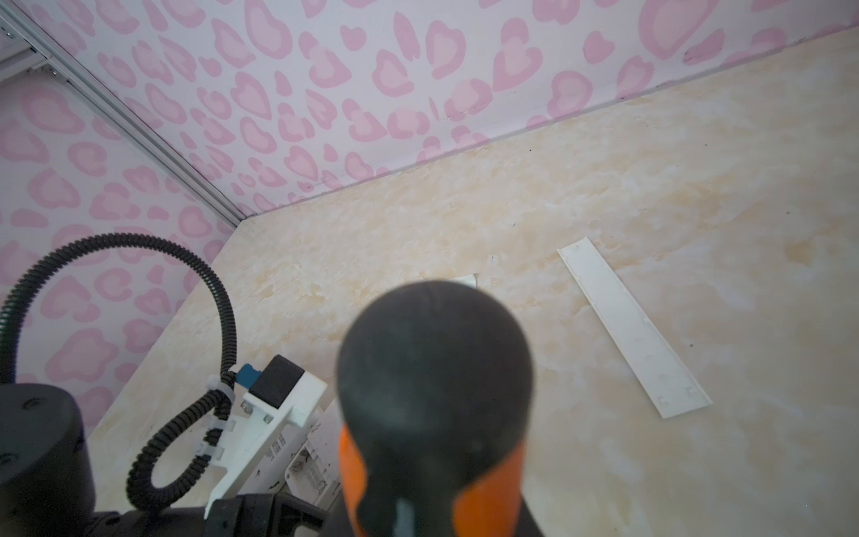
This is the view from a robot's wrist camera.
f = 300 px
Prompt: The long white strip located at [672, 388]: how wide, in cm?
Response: 3.0

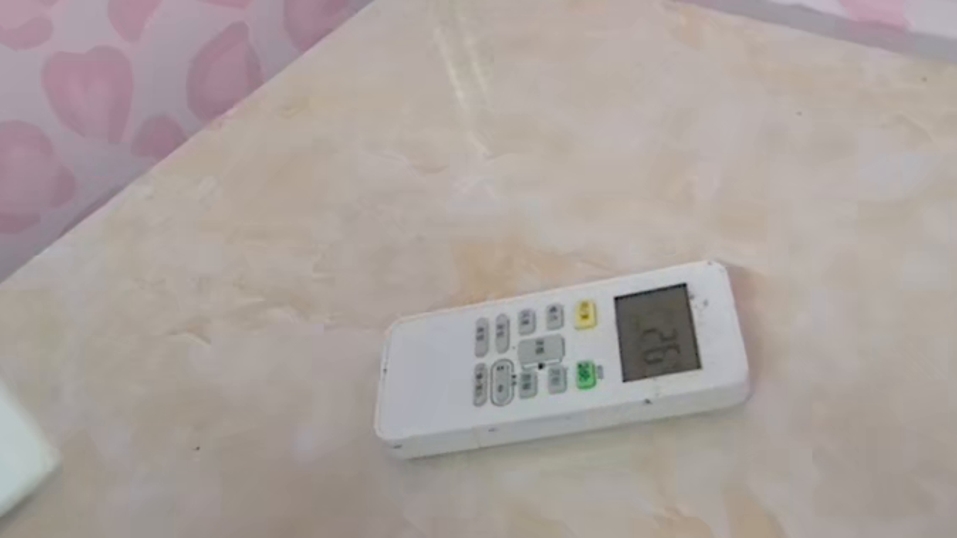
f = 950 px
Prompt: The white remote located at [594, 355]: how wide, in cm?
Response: 5.1

